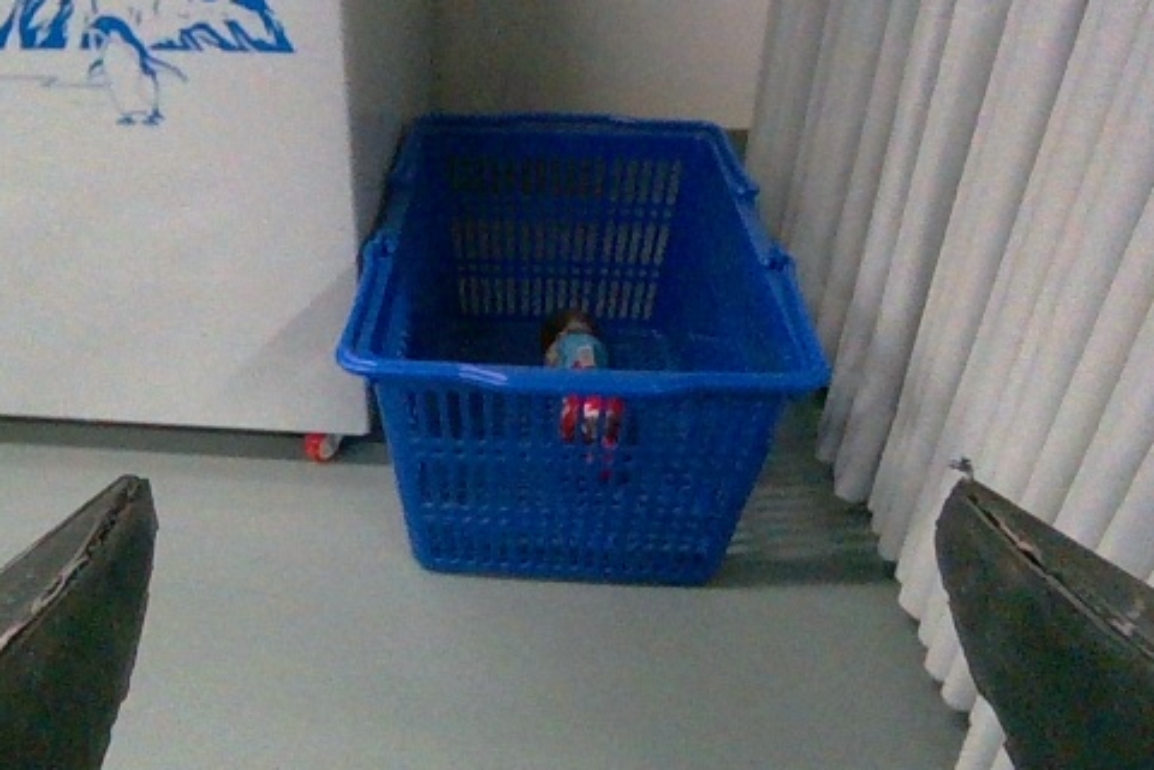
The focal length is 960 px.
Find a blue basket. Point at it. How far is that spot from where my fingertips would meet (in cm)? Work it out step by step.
Where the fingertips would meet: at (535, 515), depth ≈ 10.0 cm
Blue basket: at (520, 217), depth ≈ 104.2 cm
Ahead = object depth − fingertip depth = 104.2 − 10.0 = 94.2 cm
Right of the fingertips ≈ 5.8 cm
Down from the fingertips ≈ -11.2 cm
Distance = √(ahead² + right² + down²) = √(94.2² + 5.8² + (-11.2)²) = 95.0 cm
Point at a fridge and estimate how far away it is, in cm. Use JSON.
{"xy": [61, 6], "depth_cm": 67.2}
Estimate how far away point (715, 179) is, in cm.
90.1
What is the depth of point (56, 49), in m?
0.69
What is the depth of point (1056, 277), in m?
0.55
